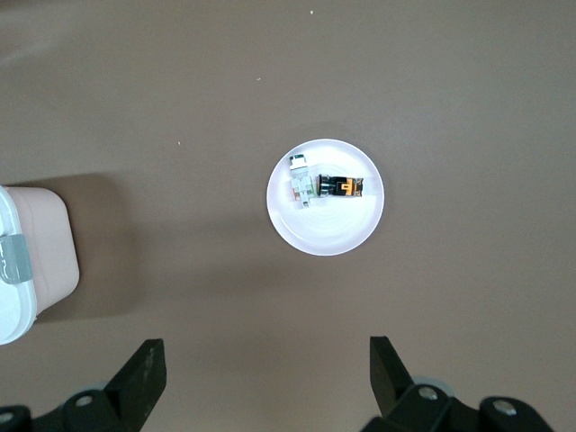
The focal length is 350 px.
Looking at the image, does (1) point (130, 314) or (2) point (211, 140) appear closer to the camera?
(2) point (211, 140)

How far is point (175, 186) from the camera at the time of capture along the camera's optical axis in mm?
586

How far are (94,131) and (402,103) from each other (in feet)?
1.680

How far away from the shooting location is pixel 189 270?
1.970 feet

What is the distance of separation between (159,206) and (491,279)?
0.559 metres

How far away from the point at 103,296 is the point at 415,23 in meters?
0.688

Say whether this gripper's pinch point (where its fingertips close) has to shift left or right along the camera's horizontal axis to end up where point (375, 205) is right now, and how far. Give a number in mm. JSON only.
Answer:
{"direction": "right", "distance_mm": 146}

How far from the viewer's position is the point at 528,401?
56.8cm

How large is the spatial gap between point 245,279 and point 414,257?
281 mm

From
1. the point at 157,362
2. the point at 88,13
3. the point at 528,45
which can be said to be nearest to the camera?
the point at 157,362

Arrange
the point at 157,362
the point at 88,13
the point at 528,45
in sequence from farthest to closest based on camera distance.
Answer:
the point at 88,13
the point at 528,45
the point at 157,362

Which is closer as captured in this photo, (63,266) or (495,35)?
(495,35)

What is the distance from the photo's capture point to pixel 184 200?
58.8cm

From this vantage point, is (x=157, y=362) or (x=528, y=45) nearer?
(x=157, y=362)

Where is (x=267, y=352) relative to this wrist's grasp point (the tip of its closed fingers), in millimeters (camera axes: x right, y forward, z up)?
(-28, 439, -174)

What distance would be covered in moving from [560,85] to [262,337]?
0.609 metres

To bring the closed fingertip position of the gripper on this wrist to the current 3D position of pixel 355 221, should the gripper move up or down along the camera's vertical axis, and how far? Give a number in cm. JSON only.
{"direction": "up", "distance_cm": 5.3}

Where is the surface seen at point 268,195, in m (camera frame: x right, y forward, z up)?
(-0.034, 0.557, 0.035)

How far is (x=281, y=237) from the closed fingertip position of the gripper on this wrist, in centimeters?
41.6

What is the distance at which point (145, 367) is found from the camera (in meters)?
0.129

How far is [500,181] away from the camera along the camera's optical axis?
0.535m

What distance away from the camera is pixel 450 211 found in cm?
54.7

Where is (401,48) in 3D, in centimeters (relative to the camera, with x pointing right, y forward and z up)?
(17.0, 52.8, 25.8)

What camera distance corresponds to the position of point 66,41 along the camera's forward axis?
576 millimetres

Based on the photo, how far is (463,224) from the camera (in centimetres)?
54.8

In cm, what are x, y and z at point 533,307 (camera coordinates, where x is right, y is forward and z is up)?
(38.9, 55.1, -14.4)

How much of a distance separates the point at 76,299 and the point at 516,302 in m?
0.753
